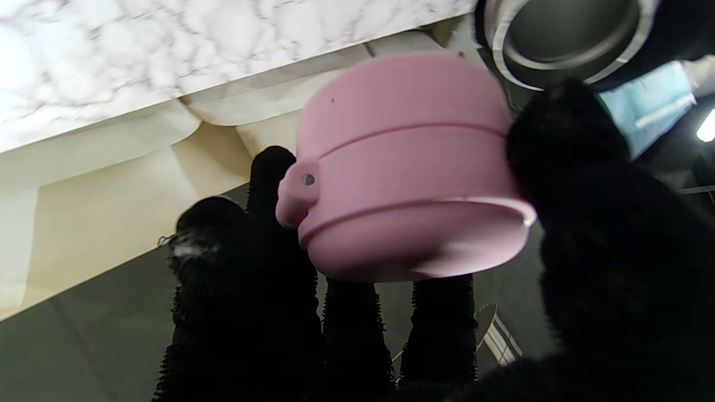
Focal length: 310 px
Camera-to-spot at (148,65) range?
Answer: 32.1 centimeters
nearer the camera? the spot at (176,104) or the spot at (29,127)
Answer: the spot at (29,127)
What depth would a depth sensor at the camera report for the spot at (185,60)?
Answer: 34.4 centimeters
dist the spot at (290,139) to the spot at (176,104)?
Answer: 21.4 centimeters
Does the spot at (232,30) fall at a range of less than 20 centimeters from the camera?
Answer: no
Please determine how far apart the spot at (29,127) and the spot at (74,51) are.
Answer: 12.9 centimeters
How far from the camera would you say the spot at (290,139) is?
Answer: 64.5 centimeters
